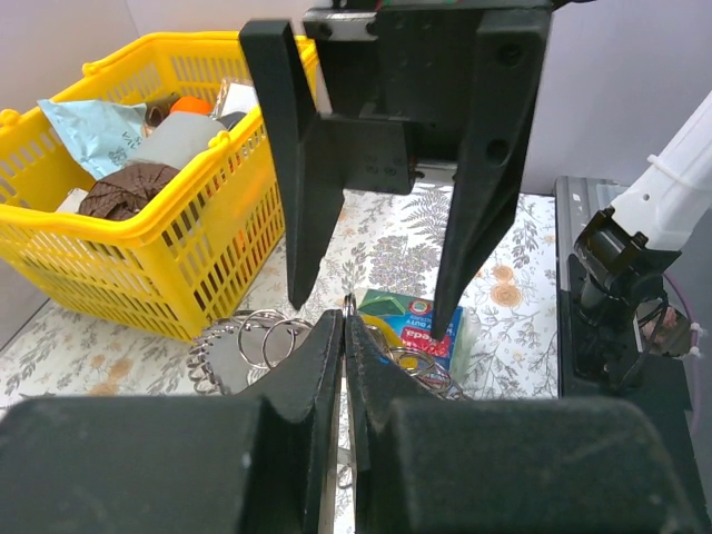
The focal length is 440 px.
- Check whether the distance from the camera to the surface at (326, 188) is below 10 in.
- yes
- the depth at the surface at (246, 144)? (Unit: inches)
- around 20.2 in
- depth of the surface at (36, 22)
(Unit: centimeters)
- around 58.8 cm
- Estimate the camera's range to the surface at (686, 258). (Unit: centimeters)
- around 59.9 cm
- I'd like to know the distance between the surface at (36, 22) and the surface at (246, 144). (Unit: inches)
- around 14.5 in
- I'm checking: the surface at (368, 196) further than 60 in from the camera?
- no
